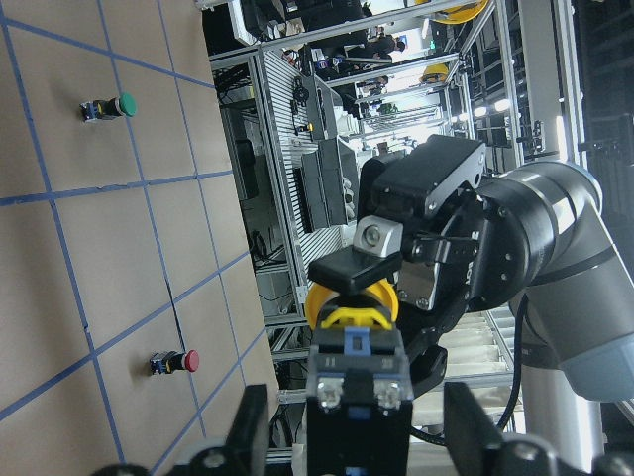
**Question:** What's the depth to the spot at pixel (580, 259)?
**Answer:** 13.5in

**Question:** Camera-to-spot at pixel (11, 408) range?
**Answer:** 21.3in

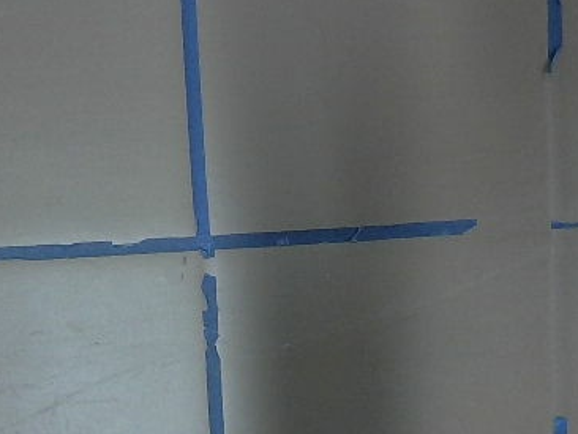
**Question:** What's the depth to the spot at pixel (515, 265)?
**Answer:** 20.3in

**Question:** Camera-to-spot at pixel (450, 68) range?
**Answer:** 19.9in

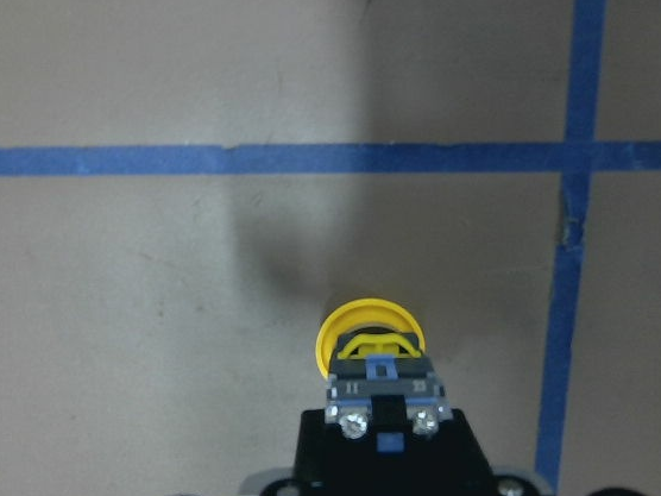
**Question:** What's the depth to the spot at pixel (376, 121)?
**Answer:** 7.3in

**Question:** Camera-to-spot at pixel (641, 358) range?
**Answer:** 8.1in

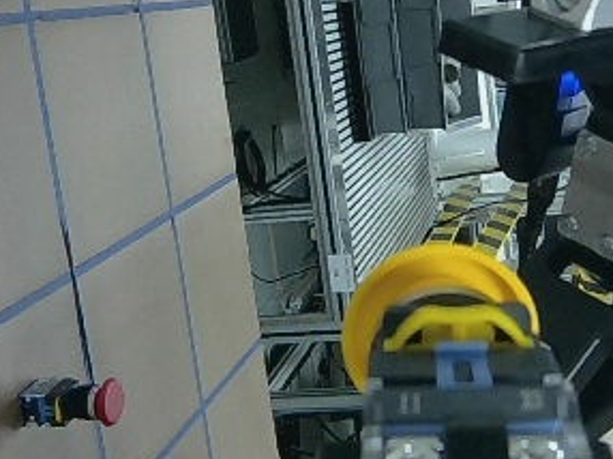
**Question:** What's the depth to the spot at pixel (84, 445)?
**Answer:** 38.0in

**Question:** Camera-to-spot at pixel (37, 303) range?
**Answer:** 35.3in

